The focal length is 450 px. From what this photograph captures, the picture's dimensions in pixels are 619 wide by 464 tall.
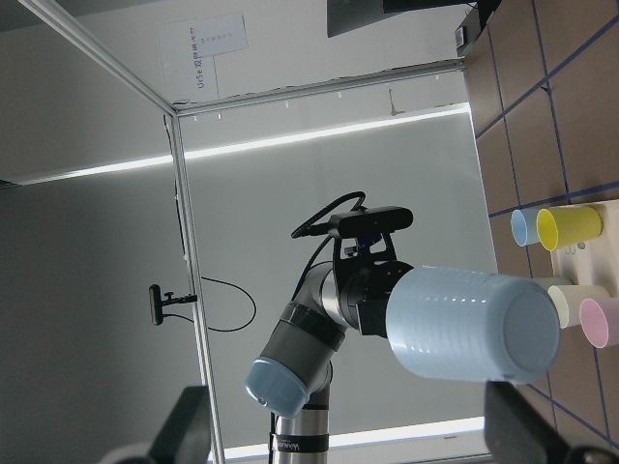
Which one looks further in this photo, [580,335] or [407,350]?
[580,335]

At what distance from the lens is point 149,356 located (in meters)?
2.598

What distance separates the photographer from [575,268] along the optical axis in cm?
88.6

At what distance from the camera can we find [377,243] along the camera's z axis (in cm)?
53.8

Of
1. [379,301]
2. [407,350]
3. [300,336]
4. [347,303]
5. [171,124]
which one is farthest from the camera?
[171,124]

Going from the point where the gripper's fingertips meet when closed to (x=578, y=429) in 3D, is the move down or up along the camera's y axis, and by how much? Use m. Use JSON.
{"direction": "down", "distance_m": 0.374}

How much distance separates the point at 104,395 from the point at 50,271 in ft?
2.644

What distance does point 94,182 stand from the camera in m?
2.671

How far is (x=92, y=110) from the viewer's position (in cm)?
268.4

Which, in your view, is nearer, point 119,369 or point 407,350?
point 407,350

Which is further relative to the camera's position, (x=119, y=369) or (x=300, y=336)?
(x=119, y=369)

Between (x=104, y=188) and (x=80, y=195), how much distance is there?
15.8 cm

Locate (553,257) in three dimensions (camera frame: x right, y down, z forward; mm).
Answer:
(524, 55, 972)

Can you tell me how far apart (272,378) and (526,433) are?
0.432 m

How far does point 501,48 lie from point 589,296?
0.633m

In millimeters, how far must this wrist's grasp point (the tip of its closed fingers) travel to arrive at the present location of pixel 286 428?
493

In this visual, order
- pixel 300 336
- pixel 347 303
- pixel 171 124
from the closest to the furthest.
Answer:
pixel 347 303
pixel 300 336
pixel 171 124

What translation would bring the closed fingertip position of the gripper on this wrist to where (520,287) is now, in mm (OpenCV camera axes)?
(114, -24, 110)

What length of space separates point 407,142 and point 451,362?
2366 mm

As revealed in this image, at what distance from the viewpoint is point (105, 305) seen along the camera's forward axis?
2.636 m

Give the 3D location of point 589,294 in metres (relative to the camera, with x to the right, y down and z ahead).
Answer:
(0.484, 0.108, 0.780)

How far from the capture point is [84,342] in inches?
104.01

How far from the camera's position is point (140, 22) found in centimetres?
276.0

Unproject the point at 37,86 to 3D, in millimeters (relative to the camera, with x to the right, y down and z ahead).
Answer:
(-1668, -886, 2722)

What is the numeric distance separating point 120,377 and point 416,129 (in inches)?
87.31

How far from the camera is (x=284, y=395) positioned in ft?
1.705

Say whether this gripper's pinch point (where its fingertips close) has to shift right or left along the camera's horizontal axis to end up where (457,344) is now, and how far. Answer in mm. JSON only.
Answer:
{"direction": "right", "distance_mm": 76}
